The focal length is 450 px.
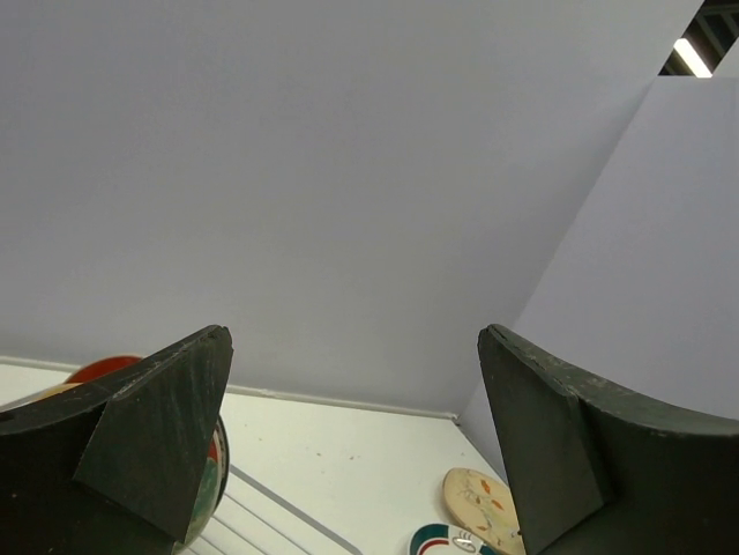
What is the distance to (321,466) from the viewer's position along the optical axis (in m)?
0.753

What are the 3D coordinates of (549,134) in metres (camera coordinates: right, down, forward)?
(0.352, -0.298, 0.898)

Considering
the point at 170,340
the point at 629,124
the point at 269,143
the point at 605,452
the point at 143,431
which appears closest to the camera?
the point at 605,452

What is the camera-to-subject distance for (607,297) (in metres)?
0.943

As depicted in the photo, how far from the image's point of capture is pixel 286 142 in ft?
2.296

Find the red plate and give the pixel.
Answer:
[110,368]

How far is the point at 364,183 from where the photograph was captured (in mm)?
786

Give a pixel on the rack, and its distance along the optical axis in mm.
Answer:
(352, 438), 870 mm

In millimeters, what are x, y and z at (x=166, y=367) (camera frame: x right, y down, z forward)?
(-48, 19, 105)

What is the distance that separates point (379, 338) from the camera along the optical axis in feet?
3.175

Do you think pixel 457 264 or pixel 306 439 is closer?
pixel 306 439

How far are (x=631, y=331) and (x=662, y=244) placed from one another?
17.9 cm

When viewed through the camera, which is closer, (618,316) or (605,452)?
(605,452)

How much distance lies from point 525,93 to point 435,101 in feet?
0.632

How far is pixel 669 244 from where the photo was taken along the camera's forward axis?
2.831 feet

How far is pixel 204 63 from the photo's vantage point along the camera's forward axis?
0.607 metres

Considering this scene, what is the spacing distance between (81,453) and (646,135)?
3.688 ft

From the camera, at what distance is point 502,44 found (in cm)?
76.8

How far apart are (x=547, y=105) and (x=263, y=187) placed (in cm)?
56.5
